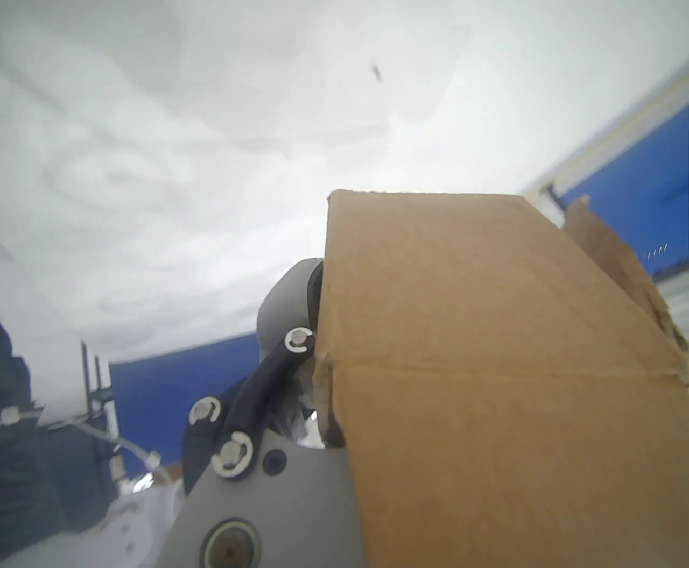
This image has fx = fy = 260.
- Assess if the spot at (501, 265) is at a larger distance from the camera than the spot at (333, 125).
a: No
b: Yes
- a
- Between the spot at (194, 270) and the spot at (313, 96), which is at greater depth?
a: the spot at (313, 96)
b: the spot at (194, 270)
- b
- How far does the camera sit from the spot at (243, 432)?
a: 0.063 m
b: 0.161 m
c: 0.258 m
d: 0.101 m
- a
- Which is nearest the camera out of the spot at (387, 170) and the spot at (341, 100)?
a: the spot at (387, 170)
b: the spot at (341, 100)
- b
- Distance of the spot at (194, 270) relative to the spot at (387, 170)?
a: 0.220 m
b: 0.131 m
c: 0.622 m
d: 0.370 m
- a
